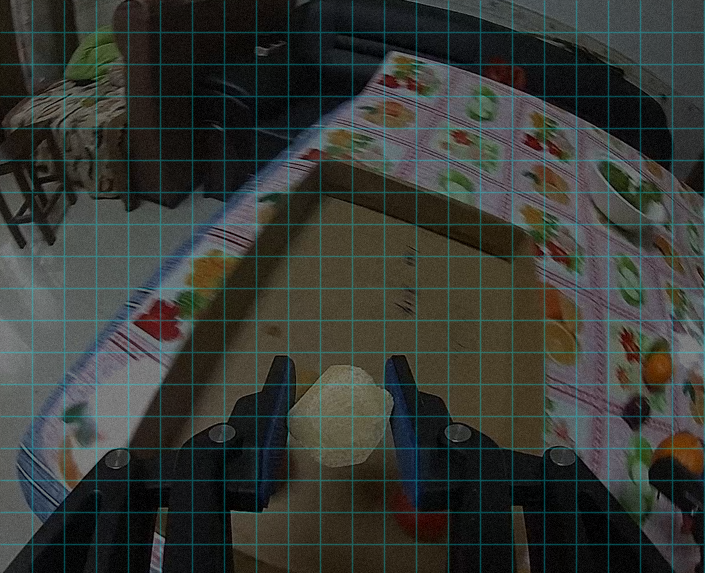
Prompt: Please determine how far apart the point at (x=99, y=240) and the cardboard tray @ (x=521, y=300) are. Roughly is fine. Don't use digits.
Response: one hundred fifty-seven centimetres

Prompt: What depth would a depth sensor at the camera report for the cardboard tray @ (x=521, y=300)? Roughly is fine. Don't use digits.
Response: twenty-seven centimetres

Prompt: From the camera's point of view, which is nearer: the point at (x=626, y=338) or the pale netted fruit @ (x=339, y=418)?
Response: the pale netted fruit @ (x=339, y=418)

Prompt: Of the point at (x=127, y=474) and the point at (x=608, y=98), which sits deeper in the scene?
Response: the point at (x=608, y=98)

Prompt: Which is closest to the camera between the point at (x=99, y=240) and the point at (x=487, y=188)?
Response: the point at (x=487, y=188)

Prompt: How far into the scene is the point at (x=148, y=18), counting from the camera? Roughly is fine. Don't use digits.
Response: seventy-two centimetres

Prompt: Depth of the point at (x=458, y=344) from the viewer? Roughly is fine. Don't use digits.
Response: twenty-five centimetres

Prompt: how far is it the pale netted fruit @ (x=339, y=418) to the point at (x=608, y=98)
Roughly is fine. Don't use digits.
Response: one hundred seventy-one centimetres

